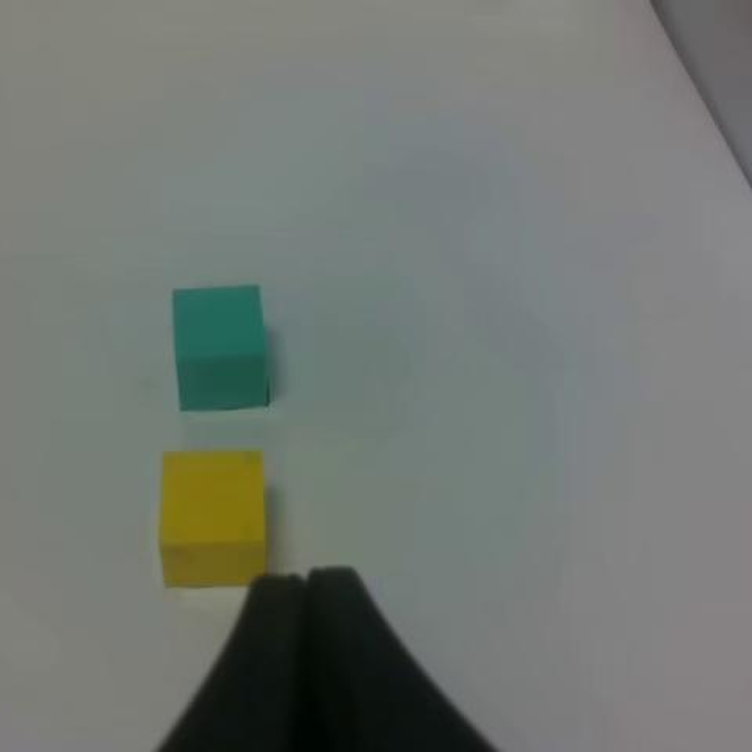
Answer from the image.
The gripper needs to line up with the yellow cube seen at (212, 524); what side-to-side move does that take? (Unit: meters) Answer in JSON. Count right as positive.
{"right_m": -0.017}
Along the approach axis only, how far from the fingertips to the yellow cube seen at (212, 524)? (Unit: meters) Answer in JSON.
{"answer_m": 0.213}
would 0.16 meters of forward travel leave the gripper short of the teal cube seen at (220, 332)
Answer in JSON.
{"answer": true}
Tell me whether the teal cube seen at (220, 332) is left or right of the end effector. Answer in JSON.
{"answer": "left"}
